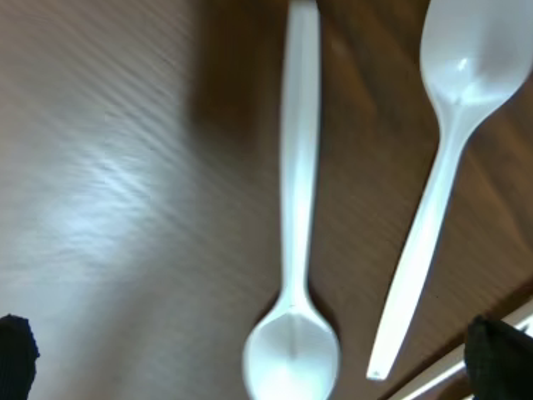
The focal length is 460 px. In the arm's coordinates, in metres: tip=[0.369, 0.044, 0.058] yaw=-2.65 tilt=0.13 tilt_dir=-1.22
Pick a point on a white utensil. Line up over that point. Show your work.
White utensil: pixel (292, 342)
Going straight down, the gripper lands at: (238, 209)
Error right in the image ≈ 0.020 m
Error up in the image ≈ -0.053 m
Image right, in the arm's axes = (cos(yaw), sin(yaw)) = (cos(-2.65), sin(-2.65)) = (-0.882, -0.472)
Image up, in the arm's axes = (-sin(yaw), cos(yaw)) = (0.472, -0.882)
Move = error right × image right + error up × image up = 0.020 × (-0.882, -0.472) + (-0.053) × (0.472, -0.882) = (-0.043, 0.037) m
Target = tip + move = (0.369, 0.044) + (-0.043, 0.037) = (0.326, 0.081) m
Distance to move = √((-0.043)² + 0.037²) = 0.057 m
Lined up before moving (within 0.02 m)? 0.057 ≥ 0.02, so no
